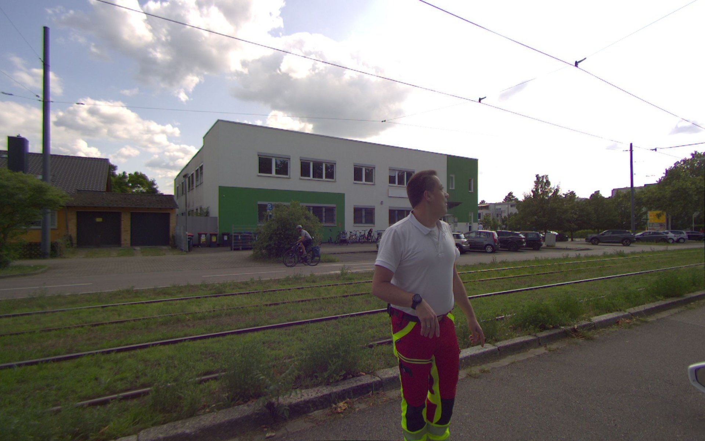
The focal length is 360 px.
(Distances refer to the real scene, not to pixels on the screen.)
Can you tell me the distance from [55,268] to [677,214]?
91774 millimetres

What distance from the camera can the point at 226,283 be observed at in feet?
29.2

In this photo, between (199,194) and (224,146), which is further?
(199,194)

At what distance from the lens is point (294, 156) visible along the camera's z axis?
3057cm

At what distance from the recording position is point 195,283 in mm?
8810

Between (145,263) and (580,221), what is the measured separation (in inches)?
1917

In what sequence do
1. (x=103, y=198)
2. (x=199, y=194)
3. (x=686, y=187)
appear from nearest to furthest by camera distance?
(x=103, y=198) < (x=199, y=194) < (x=686, y=187)

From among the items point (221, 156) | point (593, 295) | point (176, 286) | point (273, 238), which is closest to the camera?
point (593, 295)

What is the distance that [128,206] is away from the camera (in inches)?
956

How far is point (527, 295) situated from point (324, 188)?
2564 cm

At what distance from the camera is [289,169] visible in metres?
30.3

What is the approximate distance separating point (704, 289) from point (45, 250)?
25229mm

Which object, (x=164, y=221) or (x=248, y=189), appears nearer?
(x=164, y=221)

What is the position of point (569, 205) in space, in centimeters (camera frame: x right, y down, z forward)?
(2574, -207, 4345)

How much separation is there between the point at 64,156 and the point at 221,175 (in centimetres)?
1508

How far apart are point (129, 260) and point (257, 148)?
14.4 m

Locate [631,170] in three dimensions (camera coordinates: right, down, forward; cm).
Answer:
(3209, -585, 4208)

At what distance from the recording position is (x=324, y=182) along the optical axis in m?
32.1

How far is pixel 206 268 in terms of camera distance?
13.7m

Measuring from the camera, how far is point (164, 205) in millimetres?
25376

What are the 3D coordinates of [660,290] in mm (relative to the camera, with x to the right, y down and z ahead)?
(6391, 1364, 7584)

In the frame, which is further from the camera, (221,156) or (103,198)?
(221,156)

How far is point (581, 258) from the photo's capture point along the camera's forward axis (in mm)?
15513
